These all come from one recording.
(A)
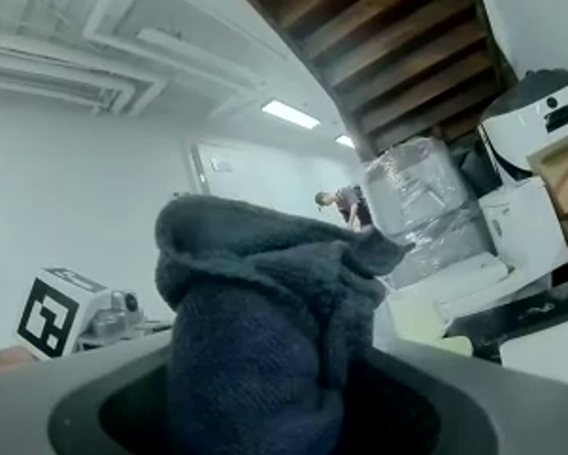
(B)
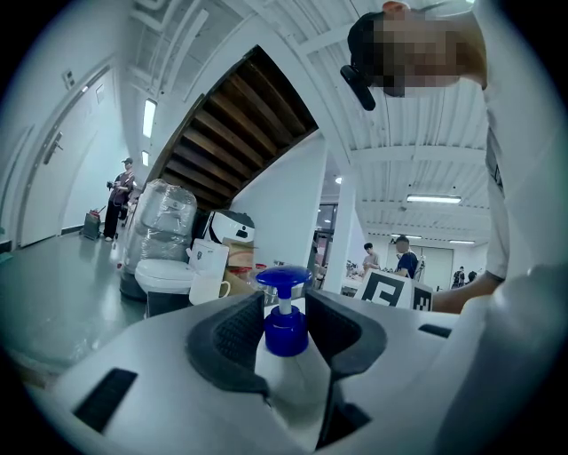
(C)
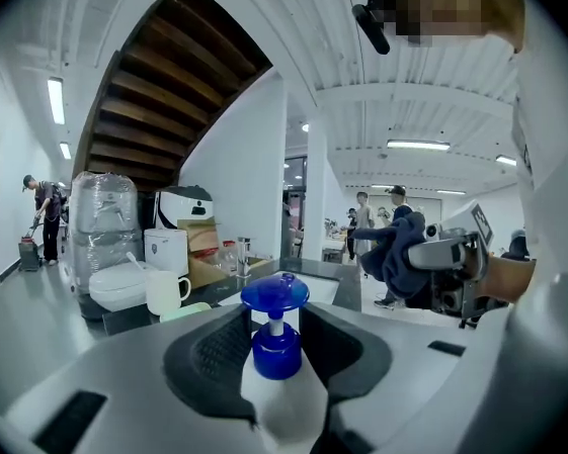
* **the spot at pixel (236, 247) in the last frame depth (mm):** 1413
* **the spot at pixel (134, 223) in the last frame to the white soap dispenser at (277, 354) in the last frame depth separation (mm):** 827
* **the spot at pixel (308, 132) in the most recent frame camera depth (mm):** 2062
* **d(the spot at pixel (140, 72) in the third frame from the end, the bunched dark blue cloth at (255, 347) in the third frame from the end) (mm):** 2180
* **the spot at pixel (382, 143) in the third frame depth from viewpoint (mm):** 2717
